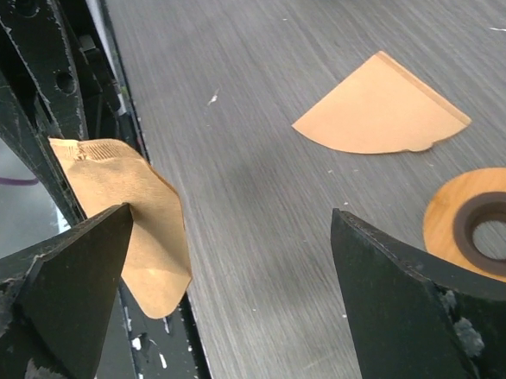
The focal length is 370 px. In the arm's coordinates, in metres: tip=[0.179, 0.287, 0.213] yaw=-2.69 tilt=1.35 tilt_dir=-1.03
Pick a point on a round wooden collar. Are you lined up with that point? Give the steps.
Round wooden collar: at (504, 195)
Where the gripper would land if lowered straight down: (321, 288)
Error right in the image ≈ 0.143 m
Error up in the image ≈ 0.052 m
Image right, in the arm's axes = (cos(yaw), sin(yaw)) = (cos(-2.69), sin(-2.69)) = (-0.900, -0.436)
Image up, in the arm's axes = (-sin(yaw), cos(yaw)) = (0.436, -0.900)
Move = error right × image right + error up × image up = 0.143 × (-0.900, -0.436) + 0.052 × (0.436, -0.900) = (-0.106, -0.109) m
Target = tip + move = (0.179, 0.287) + (-0.106, -0.109) = (0.073, 0.178) m
Length of the move = √((-0.106)² + (-0.109)²) = 0.152 m
Lined up (within 0.02 m)? 0.152 ≥ 0.02, so no
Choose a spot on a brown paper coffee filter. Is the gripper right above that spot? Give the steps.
Brown paper coffee filter: at (382, 115)
Where the gripper would land if lowered straight down: (321, 288)
Error right in the image ≈ 0.074 m
Error up in the image ≈ 0.151 m
Image right, in the arm's axes = (cos(yaw), sin(yaw)) = (cos(-2.69), sin(-2.69)) = (-0.900, -0.436)
Image up, in the arm's axes = (-sin(yaw), cos(yaw)) = (0.436, -0.900)
Move = error right × image right + error up × image up = 0.074 × (-0.900, -0.436) + 0.151 × (0.436, -0.900) = (-0.001, -0.168) m
Target = tip + move = (0.179, 0.287) + (-0.001, -0.168) = (0.178, 0.119) m
Length of the move = √((-0.001)² + (-0.168)²) = 0.168 m
Lined up (within 0.02 m)? 0.168 ≥ 0.02, so no
